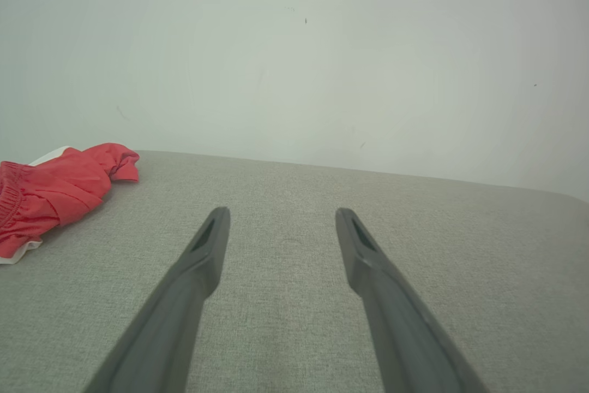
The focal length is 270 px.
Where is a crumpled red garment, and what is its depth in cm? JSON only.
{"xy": [27, 202], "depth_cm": 24.2}
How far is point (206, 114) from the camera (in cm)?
62.2
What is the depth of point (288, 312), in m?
0.217
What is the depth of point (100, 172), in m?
0.333
